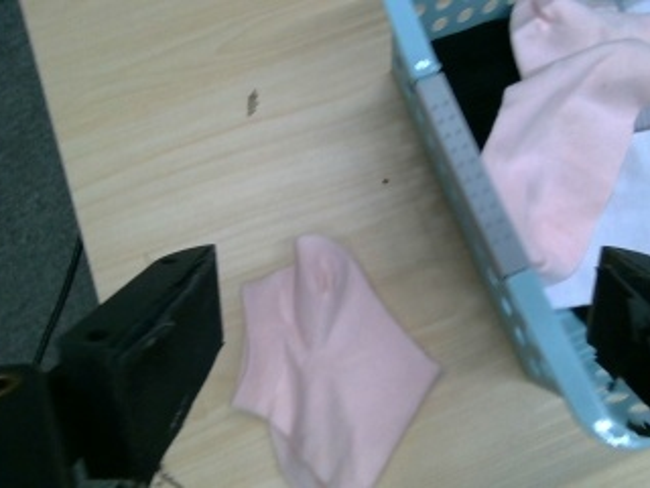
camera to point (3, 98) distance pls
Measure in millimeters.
Its depth is about 1015 mm.
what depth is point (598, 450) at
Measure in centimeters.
Depth: 20.5 cm.
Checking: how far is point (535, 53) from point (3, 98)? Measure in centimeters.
Approximately 114.5 cm.
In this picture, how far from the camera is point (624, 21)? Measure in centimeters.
Close to 21.2 cm.
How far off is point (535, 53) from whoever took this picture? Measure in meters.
The depth is 0.223 m.
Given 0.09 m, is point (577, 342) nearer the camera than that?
no
